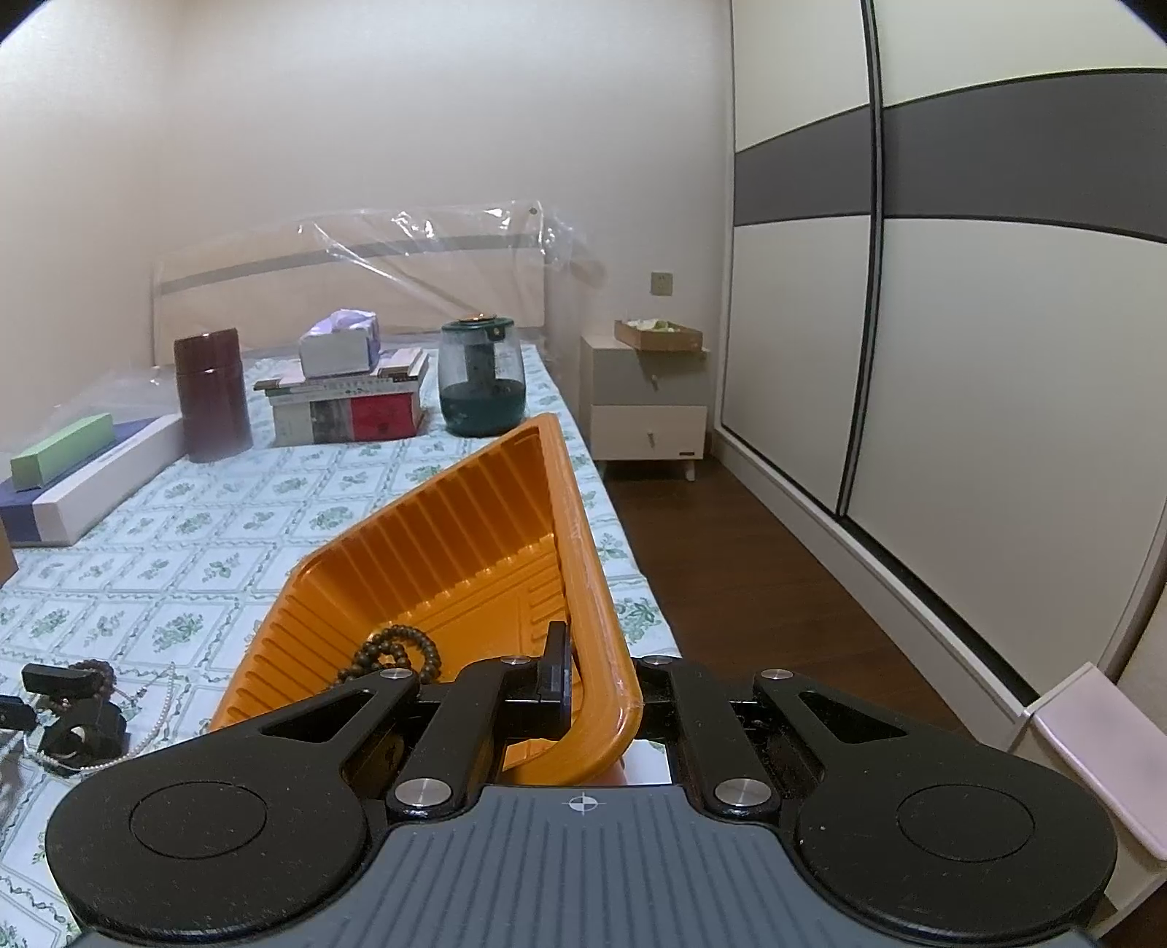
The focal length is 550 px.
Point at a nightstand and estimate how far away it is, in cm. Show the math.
Location: (642, 402)
Endpoints: (580, 401), (707, 413)
Apparent size = √((707 − 580)² + (413 − 401)²) = 128 px
Real size ≈ 42.5 cm
Depth = focal length × real size / apparent size = 550 × 42.5 / 128 = 182.6 cm
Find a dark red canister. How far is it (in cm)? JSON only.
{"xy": [208, 367], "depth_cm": 63.8}
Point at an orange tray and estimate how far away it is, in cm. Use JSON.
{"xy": [483, 554], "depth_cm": 34.2}
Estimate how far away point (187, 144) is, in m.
1.399
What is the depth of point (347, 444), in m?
0.712
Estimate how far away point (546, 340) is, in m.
1.908
